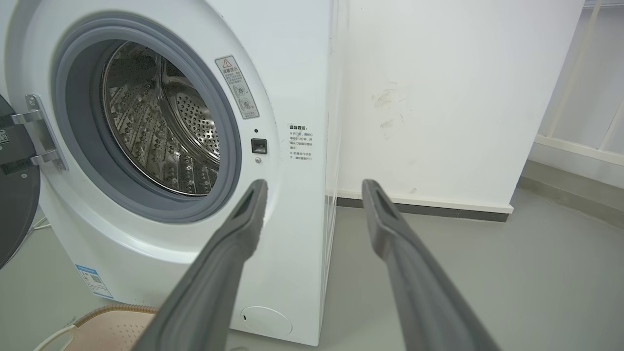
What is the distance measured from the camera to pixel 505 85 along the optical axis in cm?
75.2

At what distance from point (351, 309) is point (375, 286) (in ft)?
0.352

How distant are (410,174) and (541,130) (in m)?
0.861

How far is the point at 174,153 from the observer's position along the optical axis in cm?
76.4

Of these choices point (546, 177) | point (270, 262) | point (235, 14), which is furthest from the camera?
point (546, 177)

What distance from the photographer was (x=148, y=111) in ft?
2.350

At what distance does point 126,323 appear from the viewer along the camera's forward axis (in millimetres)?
479

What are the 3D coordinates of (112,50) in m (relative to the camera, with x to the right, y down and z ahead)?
(-0.341, -0.213, 0.404)

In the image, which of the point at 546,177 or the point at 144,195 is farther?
the point at 546,177

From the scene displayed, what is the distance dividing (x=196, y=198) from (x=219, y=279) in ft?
1.592

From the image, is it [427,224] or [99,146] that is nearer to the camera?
[99,146]

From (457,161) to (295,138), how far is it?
80.2cm

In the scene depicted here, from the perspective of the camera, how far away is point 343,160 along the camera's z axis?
3.185ft

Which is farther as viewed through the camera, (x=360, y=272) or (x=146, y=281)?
(x=360, y=272)

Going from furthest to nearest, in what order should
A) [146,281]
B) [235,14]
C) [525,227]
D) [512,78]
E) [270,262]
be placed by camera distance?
[525,227] > [512,78] > [146,281] > [270,262] > [235,14]

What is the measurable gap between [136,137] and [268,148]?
0.539 m

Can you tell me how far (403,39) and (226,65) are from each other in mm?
657

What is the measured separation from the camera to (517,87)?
748mm

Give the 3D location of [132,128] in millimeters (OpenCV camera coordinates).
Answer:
(-496, -125, 663)

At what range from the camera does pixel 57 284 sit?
68.1 cm

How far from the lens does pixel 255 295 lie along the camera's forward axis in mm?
480

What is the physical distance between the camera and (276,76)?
28.5 cm

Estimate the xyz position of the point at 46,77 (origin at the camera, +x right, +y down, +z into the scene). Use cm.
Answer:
(-43.1, -15.6, 37.1)
